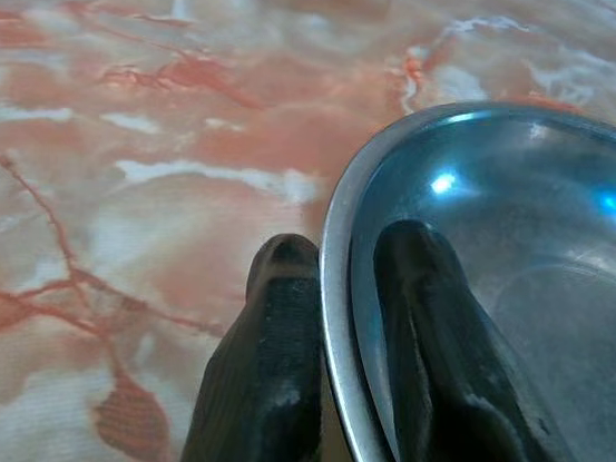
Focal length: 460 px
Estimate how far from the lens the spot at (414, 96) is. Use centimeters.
23.0 cm

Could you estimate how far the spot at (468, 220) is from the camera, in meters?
0.164 m

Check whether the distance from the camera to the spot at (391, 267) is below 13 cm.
yes

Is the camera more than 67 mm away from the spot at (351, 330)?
yes

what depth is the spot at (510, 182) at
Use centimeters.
17.0 cm

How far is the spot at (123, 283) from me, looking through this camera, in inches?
5.5 in

